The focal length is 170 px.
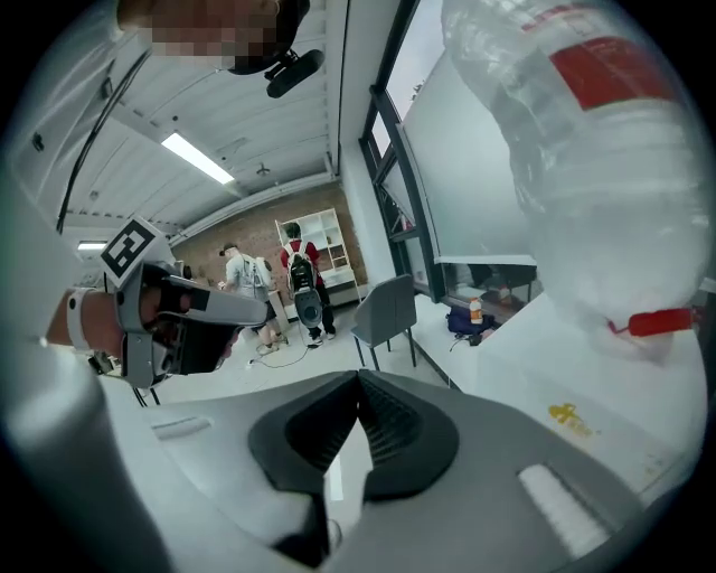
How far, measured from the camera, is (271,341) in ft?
7.942

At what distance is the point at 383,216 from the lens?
223.5 cm

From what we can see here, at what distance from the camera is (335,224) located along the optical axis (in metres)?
3.140

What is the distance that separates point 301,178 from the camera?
10.115 ft

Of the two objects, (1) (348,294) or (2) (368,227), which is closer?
(2) (368,227)

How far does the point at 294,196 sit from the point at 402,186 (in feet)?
7.652

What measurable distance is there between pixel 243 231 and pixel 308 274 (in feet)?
7.473

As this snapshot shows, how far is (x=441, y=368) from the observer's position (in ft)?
3.526

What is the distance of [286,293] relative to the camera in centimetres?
346.4

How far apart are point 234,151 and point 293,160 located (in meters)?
1.043

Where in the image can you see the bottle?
[582,144]

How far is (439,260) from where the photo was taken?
1377 mm

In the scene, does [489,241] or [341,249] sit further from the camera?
[341,249]

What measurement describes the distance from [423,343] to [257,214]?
369.0 cm

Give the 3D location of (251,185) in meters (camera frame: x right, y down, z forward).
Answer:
(-2.032, -1.961, 2.679)

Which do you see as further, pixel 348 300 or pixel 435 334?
pixel 348 300

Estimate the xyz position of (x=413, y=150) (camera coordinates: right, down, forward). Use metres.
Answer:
(0.485, -1.149, 1.162)

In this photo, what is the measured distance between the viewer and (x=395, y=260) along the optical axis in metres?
2.363
